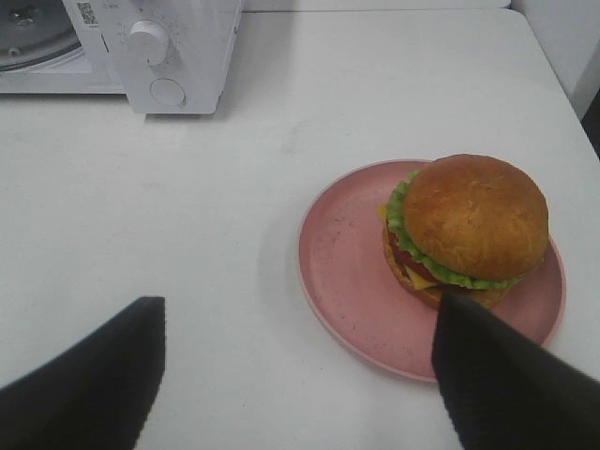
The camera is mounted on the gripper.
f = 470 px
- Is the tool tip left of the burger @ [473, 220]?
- yes
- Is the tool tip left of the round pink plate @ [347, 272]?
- yes
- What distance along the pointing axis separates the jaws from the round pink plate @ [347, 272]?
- 24.5 cm
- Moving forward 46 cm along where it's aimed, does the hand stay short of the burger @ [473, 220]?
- no
